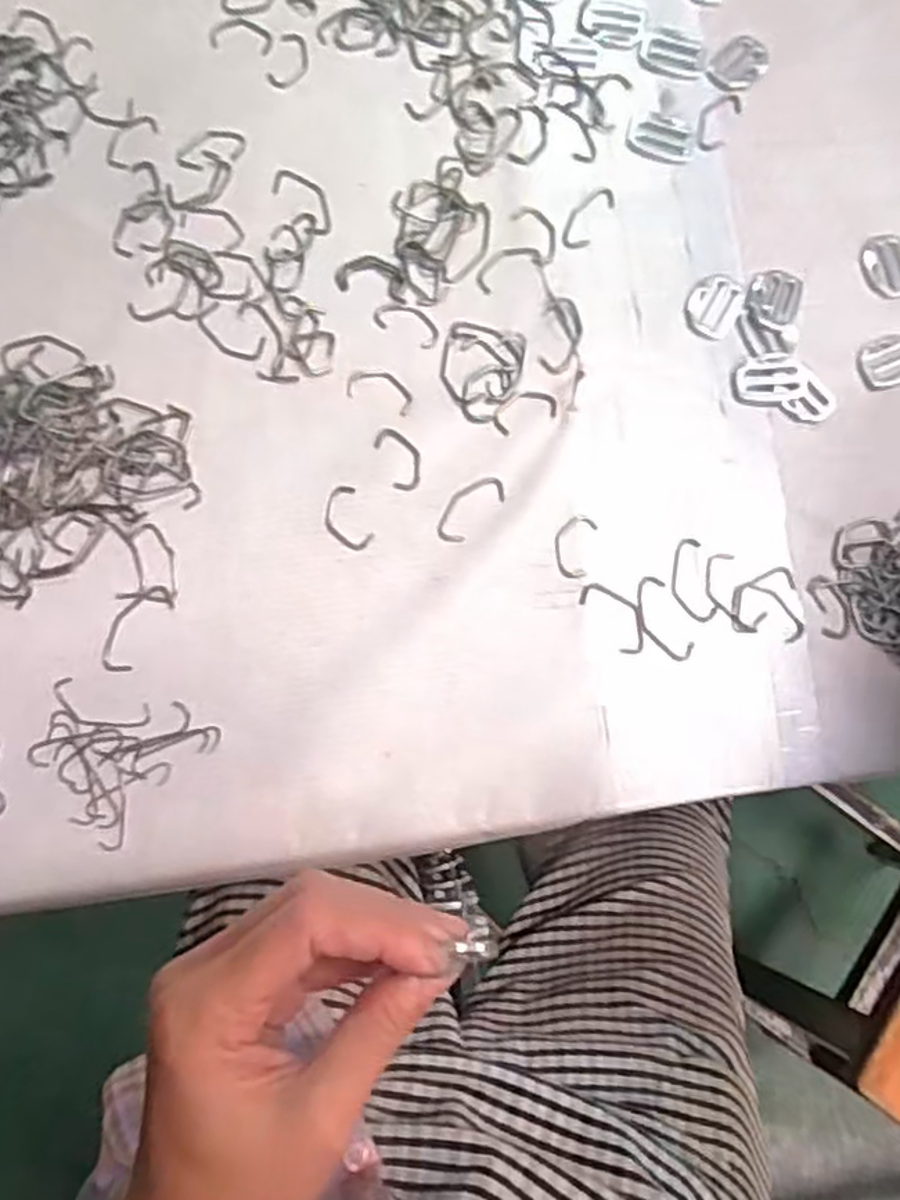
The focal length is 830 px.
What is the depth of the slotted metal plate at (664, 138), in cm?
44.1
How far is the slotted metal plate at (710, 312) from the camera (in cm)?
42.5
